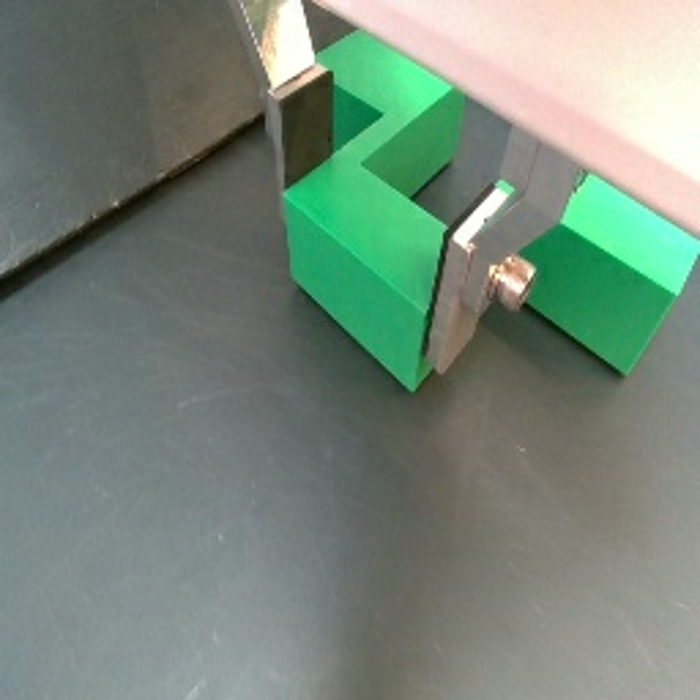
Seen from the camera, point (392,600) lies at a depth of 4.5 inches.
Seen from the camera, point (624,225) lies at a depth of 6.0 inches.
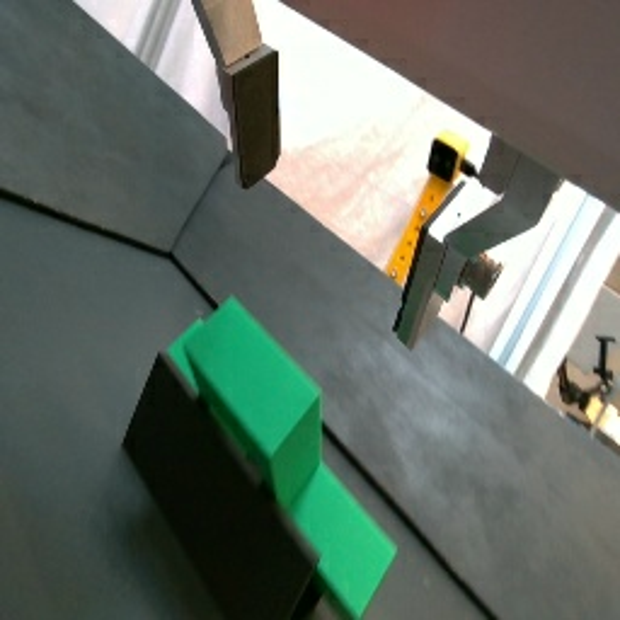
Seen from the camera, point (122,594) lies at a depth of 6.2 inches.
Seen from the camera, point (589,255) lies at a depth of 18.5 inches.
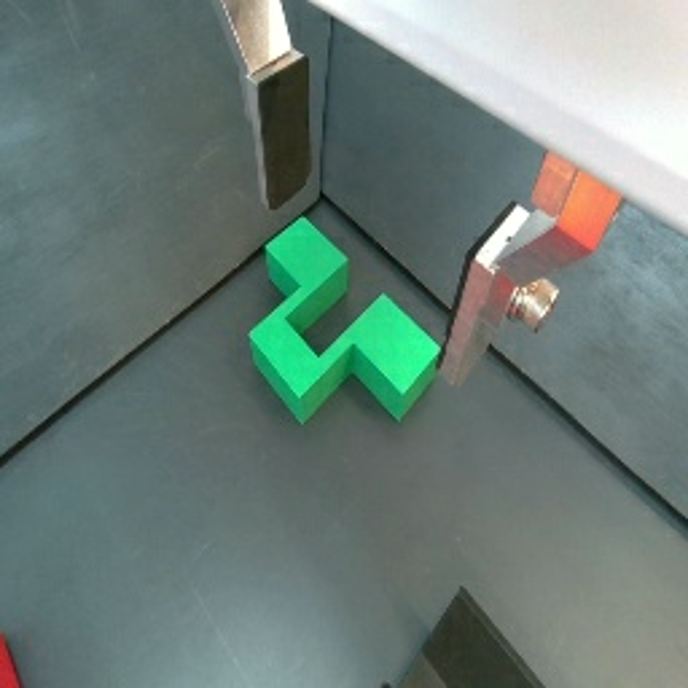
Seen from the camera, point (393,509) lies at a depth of 11.6 inches.
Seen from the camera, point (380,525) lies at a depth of 11.4 inches.
